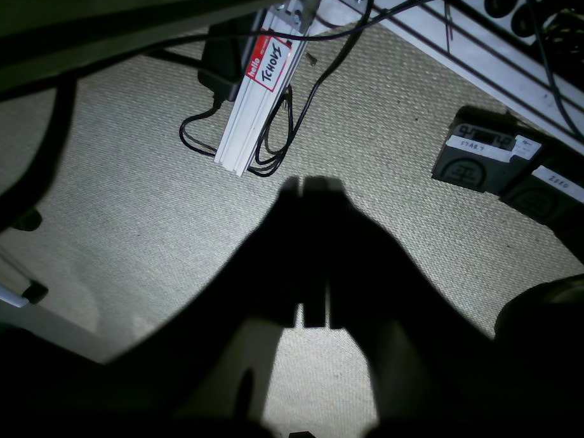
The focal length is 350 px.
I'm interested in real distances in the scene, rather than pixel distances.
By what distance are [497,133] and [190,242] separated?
70.5 cm

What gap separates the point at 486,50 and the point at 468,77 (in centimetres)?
3.6

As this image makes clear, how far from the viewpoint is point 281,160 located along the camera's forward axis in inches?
26.26

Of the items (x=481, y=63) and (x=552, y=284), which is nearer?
(x=481, y=63)

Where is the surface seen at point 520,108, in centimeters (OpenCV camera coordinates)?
(30.7, -14.9, 44.2)

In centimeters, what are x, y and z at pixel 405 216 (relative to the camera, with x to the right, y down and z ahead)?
(21.9, -0.4, 65.6)

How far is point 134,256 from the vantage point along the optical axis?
0.99 meters

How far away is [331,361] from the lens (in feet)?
3.30

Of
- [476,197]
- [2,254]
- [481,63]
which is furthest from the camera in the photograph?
[2,254]

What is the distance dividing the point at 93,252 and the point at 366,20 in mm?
947

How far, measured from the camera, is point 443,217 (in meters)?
0.63

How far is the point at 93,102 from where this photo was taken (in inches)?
28.35

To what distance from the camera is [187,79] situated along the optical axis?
0.63 metres

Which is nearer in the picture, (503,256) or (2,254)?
(503,256)

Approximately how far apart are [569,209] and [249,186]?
57.3cm

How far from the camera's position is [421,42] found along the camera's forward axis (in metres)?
0.44

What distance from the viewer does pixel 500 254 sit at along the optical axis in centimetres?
63.9

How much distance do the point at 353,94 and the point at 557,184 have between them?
34.3cm

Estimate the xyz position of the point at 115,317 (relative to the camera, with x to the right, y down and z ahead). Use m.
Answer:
(-0.585, 0.329, 1.212)

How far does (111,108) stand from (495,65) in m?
0.68

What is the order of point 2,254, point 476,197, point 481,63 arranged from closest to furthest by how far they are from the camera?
point 481,63
point 476,197
point 2,254

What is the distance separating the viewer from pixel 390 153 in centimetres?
59.5

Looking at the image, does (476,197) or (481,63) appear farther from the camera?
(476,197)
